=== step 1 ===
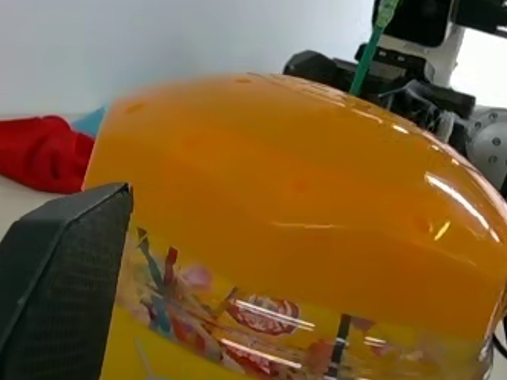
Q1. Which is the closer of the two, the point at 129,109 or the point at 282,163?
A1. point at 282,163

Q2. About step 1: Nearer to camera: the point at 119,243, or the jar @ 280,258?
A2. point at 119,243

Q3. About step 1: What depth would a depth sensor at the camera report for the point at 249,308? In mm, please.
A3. 136

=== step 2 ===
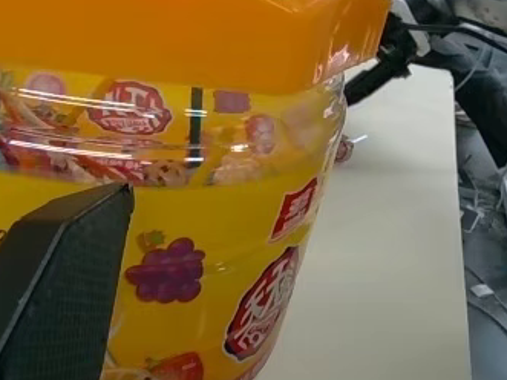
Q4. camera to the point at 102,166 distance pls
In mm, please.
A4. 113

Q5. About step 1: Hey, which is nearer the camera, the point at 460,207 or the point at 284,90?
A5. point at 460,207

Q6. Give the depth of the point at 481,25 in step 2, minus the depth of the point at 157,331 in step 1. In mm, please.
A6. 386

